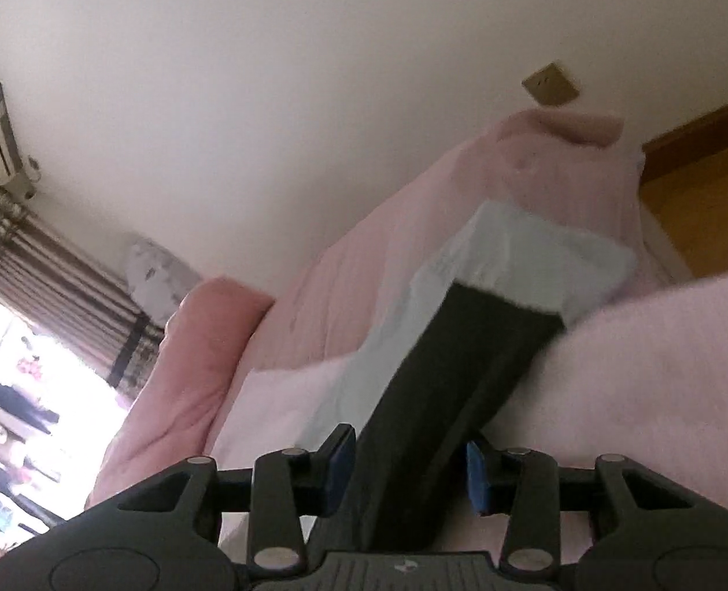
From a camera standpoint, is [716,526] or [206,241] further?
[206,241]

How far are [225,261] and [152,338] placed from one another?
0.748 metres

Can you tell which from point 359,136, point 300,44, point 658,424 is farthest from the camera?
point 359,136

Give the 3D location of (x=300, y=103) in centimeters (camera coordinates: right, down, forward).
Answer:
(-17.1, -49.7, 103.1)

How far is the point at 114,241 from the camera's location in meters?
2.310

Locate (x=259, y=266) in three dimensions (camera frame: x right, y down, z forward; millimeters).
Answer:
(-460, -133, 1863)

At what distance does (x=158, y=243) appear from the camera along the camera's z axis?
2100 millimetres

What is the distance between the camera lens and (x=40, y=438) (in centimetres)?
232.3

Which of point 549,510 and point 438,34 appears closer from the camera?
point 549,510

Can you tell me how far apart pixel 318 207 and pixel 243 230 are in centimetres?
45.5

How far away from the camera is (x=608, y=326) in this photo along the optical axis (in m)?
0.131

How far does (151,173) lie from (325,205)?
31.87 inches

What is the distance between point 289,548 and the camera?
5.8cm

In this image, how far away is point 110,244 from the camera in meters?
2.309

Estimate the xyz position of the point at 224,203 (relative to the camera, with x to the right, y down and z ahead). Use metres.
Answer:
(-0.530, -0.353, 1.560)

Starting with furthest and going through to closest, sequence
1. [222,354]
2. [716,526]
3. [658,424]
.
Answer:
1. [222,354]
2. [658,424]
3. [716,526]

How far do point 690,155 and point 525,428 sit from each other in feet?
2.930

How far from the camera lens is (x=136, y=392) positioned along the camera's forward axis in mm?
2133

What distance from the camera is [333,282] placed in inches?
17.66

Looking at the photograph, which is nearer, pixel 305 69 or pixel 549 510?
pixel 549 510

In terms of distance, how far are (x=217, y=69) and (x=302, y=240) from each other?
2.351 feet

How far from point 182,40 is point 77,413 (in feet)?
8.925

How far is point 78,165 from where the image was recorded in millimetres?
1725
